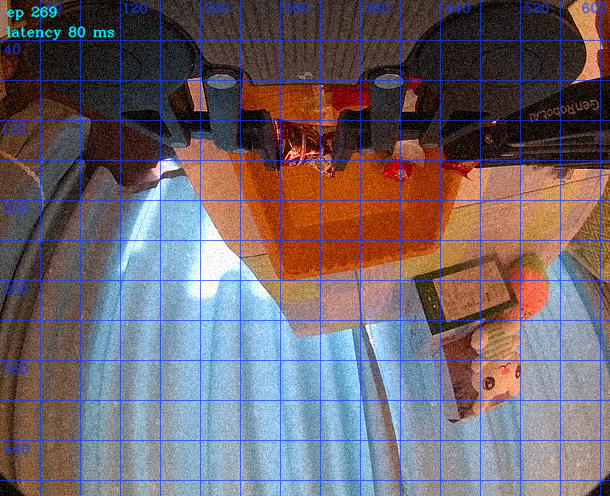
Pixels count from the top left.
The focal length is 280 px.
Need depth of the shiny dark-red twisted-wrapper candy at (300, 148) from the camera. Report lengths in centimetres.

~12.9 cm

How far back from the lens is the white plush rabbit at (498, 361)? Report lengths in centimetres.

~41.9 cm

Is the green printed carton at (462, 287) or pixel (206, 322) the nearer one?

The green printed carton at (462, 287)

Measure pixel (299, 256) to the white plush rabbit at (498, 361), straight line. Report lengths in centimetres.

~44.2 cm

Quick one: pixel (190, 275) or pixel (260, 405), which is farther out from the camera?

Pixel (190, 275)

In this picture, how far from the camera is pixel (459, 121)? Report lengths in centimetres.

~7.4 cm

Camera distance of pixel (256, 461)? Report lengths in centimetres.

~52.6 cm

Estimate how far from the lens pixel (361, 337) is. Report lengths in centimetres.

~73.7 cm

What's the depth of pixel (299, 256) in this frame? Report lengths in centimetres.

~36.5 cm

